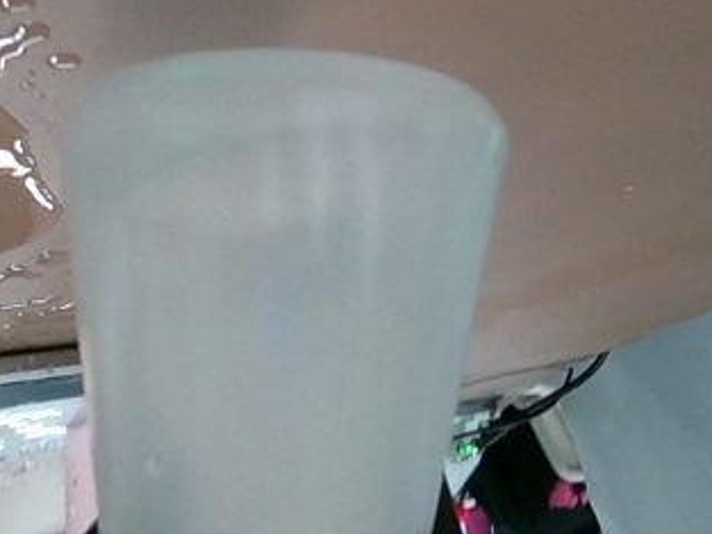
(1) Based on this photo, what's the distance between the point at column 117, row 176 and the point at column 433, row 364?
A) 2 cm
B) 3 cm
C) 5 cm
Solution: C
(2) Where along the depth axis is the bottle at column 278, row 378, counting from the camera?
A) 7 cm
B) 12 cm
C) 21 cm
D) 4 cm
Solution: B
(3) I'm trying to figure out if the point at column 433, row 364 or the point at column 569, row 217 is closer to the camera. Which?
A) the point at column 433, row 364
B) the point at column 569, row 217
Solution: A
